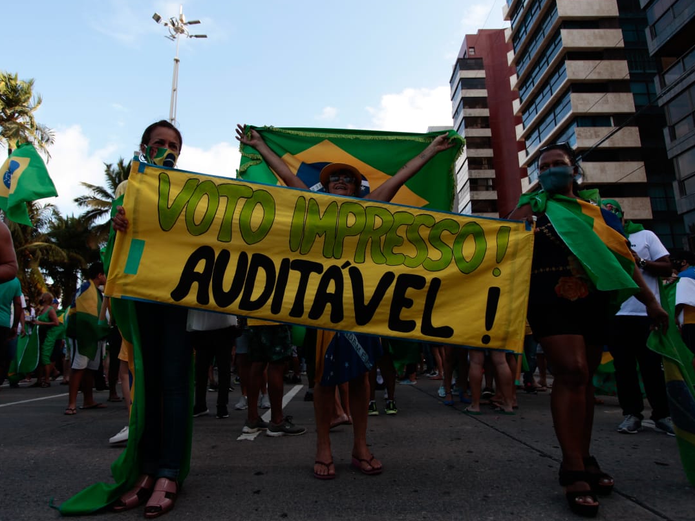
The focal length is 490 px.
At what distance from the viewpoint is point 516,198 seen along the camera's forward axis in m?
47.2

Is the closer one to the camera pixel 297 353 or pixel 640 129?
pixel 297 353

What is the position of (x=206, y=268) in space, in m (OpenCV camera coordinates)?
(-0.78, 0.04, 2.74)

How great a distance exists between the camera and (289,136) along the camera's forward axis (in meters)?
4.50

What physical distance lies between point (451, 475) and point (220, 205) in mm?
2033

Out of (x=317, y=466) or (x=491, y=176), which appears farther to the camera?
(x=491, y=176)

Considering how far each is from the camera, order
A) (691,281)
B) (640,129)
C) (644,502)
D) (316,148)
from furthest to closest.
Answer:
1. (640,129)
2. (691,281)
3. (316,148)
4. (644,502)

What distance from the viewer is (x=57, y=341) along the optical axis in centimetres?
1143

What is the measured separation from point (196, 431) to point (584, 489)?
11.2ft

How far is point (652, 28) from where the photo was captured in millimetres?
26189

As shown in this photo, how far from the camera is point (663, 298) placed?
132 inches

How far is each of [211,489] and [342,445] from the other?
1421mm

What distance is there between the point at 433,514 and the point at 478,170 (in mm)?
53606

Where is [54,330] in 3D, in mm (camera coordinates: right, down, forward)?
(-6318, 1508, 10614)

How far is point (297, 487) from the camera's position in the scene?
264 cm

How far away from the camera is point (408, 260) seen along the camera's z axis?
297 cm

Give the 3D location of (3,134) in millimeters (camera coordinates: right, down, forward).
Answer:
(-16451, -6024, 23401)

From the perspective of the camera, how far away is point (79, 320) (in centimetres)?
588

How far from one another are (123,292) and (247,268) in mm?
654

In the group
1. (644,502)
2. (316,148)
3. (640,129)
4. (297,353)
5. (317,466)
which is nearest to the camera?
(644,502)

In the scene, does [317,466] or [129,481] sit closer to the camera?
[129,481]

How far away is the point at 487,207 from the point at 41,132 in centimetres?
4048

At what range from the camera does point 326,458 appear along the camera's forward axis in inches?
113
